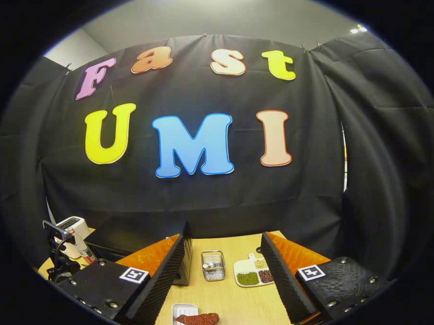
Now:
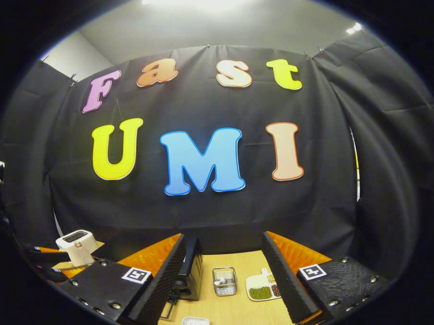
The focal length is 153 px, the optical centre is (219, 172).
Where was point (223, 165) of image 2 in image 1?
[213, 149]
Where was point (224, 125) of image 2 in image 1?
[215, 110]
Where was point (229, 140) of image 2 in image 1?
[219, 125]
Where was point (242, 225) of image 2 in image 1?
[230, 208]
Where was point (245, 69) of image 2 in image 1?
[240, 58]
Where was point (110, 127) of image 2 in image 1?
[103, 112]
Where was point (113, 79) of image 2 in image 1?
[108, 66]
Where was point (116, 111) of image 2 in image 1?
[109, 97]
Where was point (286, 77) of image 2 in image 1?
[280, 68]
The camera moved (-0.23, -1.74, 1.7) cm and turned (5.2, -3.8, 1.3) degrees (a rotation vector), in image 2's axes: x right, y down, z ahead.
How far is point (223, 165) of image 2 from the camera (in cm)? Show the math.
Match in image 1: (213, 149)
Lens distortion: small
Corrected for the turn = (213, 149) rotated by (-5.2, 3.8, -1.3) degrees = (223, 163)
Disparity in y = 163 - 165 = -2 px, too small to triangulate
Depth ≈ 62.2 cm
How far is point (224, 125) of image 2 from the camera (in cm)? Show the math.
Match in image 1: (215, 110)
Lens distortion: too large to triangulate
Depth ≈ 62.9 cm
